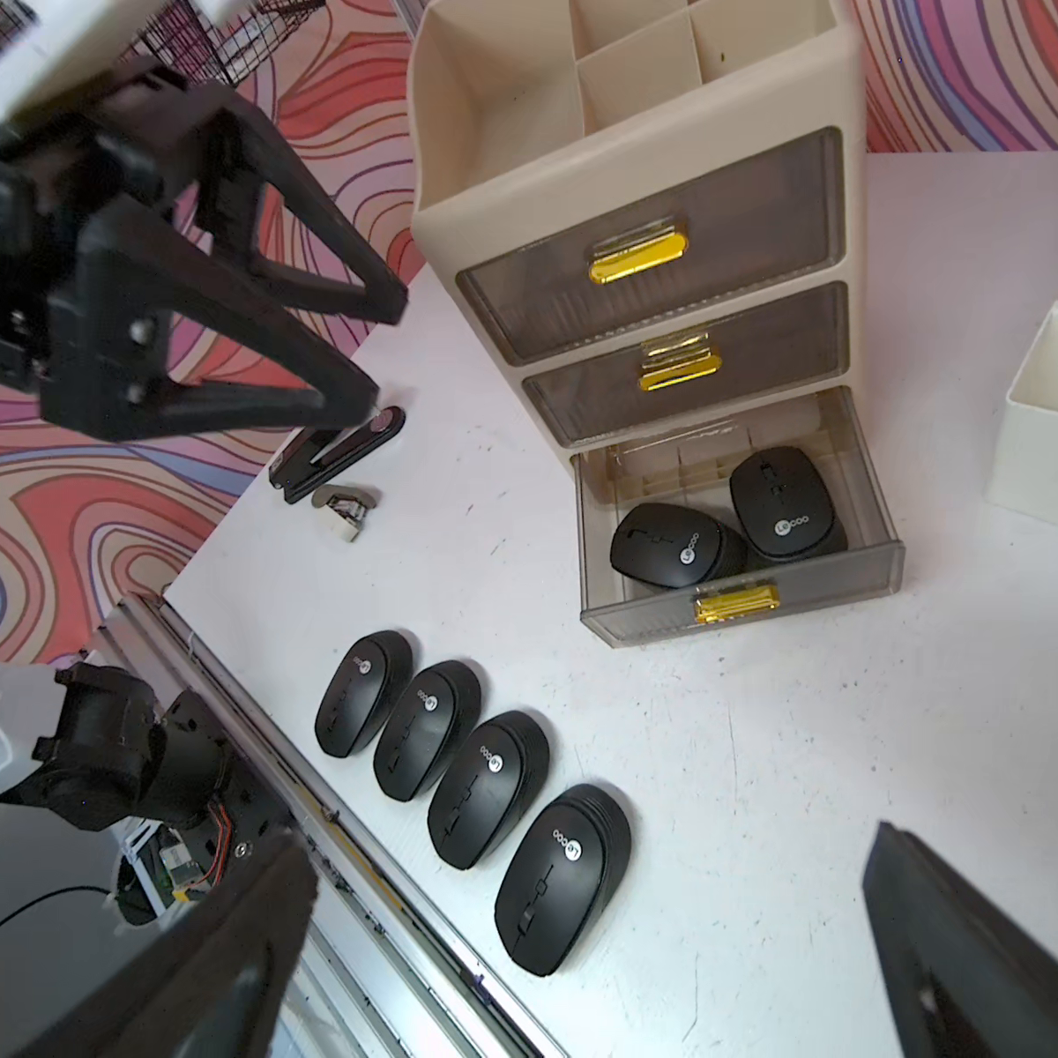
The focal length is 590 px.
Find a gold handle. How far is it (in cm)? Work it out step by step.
Location: (757, 600)
Endpoints: (695, 613), (778, 596)
Apparent span = √((778 − 695)² + (613 − 596)²) = 85 px
Physical span ≈ 5.2 cm
Depth = focal length × physical span ÷ apparent span = 590 × 5.2 ÷ 85 = 36.1 cm
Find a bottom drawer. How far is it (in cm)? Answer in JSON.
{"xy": [668, 468], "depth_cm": 47.6}
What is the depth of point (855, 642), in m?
0.373
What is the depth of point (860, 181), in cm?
26.4
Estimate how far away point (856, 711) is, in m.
0.354
